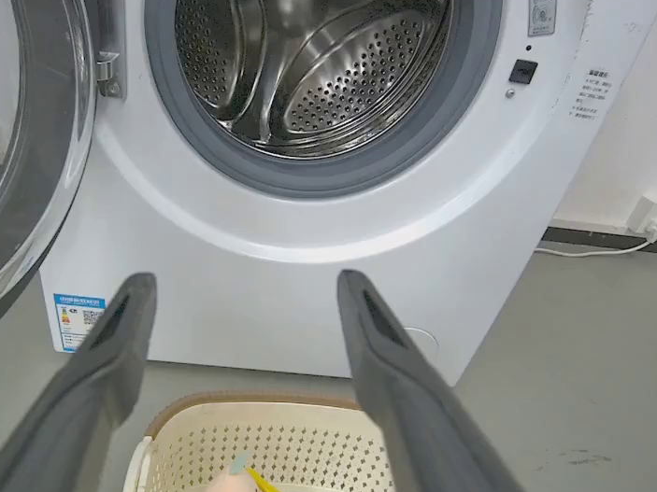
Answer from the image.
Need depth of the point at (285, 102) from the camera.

84.1 centimeters

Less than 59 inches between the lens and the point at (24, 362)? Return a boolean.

True

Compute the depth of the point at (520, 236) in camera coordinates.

57.7 centimeters

